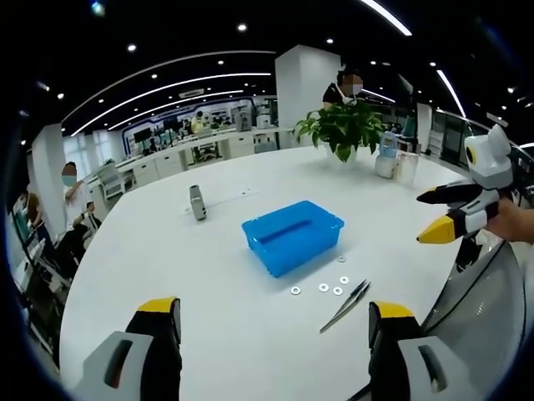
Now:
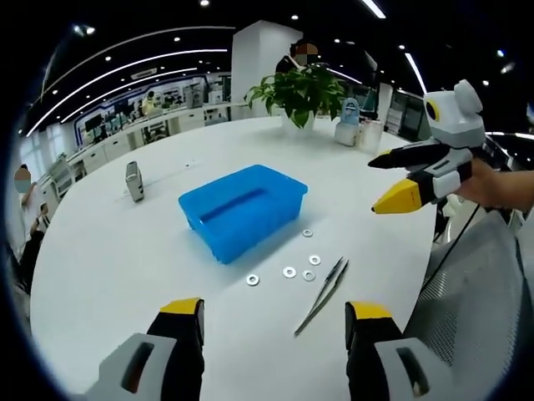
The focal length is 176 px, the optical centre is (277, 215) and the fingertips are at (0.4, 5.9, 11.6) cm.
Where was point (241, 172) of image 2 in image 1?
[292, 206]
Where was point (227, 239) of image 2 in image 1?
[279, 259]
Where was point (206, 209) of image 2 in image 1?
[264, 234]
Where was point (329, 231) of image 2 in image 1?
[359, 259]
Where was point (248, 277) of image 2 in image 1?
[292, 288]
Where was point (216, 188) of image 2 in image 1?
[272, 218]
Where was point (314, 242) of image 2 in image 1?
[346, 266]
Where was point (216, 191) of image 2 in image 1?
[272, 220]
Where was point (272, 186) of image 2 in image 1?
[316, 219]
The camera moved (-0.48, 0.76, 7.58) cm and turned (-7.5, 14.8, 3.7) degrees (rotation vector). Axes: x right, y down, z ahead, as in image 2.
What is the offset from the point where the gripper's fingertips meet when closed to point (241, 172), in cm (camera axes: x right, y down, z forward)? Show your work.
Match in image 1: (292, 206)
Lens distortion: too large to triangulate
Estimated depth ≈ 30.2 cm
Right of the camera ≈ -6.3 cm
Down from the camera ≈ -7.7 cm
From the fingertips = (right, down, depth) - fingertips = (-6.3, -7.7, 30.2) - (0.4, 5.9, 11.6) = (-6.7, -13.6, 18.6) cm
Would closing now pinch that exact spot? no
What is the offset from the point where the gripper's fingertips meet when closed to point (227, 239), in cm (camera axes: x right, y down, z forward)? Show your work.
Match in image 1: (279, 259)
Lens distortion: small
Corrected for the turn = (279, 259) rotated by (7.5, -14.8, -3.7) degrees = (235, 237)
Shift in x = 235 - 227 = 8 px, too small to triangulate
Estimated depth ≈ 18.7 cm
Right of the camera ≈ -5.5 cm
Down from the camera ≈ 2.6 cm
From the fingertips = (right, down, depth) - fingertips = (-5.5, 2.6, 18.7) - (0.4, 5.9, 11.6) = (-5.9, -3.3, 7.1) cm
Would closing now pinch that exact spot? no
